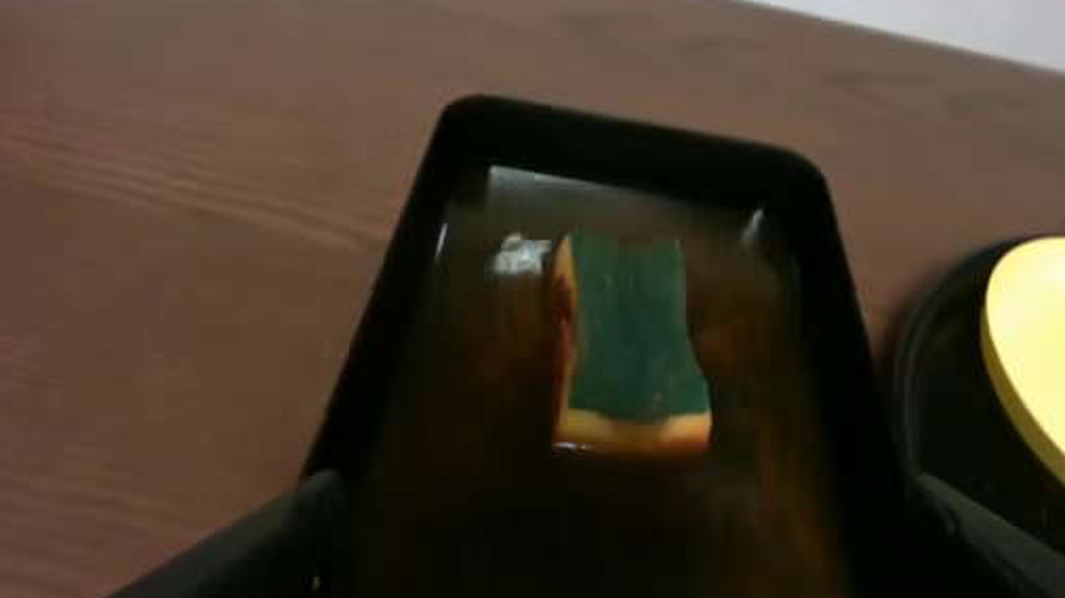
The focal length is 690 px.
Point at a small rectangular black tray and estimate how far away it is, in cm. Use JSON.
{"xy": [527, 529], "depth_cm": 23.0}
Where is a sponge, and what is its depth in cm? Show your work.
Pixel: (630, 401)
Opposite edges: (558, 342), (689, 342)
Size in the image = 689 - 558 = 131 px
Physical size ≈ 5.0 cm
Distance from the camera = focal length · physical size / size in the image = 690 · 5.0 / 131 = 26.3 cm
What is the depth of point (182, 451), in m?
0.229
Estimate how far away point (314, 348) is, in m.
0.265
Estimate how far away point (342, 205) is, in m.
0.320
